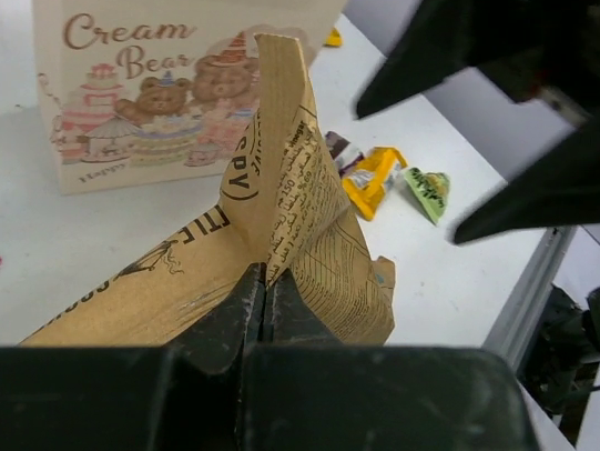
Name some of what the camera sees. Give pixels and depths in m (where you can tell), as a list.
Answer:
- paper bag (162,78): 0.328 m
- yellow pouch (374,179): 0.569 m
- brown bar wrapper (338,148)
- tan snack bag (285,223): 0.133 m

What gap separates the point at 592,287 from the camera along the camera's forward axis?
2.368ft

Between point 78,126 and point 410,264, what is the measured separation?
0.41 m

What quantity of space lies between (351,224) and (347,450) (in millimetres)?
163

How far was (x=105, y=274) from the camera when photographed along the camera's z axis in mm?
387

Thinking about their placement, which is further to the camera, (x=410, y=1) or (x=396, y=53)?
(x=410, y=1)

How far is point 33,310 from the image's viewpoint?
0.35 meters

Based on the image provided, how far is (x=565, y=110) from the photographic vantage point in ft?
0.71

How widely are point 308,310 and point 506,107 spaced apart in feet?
2.54

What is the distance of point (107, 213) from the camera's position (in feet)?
1.36

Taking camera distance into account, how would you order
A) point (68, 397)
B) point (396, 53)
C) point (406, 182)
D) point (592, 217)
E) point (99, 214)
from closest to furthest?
1. point (68, 397)
2. point (592, 217)
3. point (396, 53)
4. point (99, 214)
5. point (406, 182)

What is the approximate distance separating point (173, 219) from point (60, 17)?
22.2cm

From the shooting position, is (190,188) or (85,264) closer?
(85,264)

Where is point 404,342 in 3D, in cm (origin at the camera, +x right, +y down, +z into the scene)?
(11.9, 13.4, 50.0)

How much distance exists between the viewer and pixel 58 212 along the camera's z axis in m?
0.40

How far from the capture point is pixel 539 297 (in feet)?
2.08

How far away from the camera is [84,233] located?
0.40 metres

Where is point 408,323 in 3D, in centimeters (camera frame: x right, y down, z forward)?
(12.8, 11.6, 51.6)
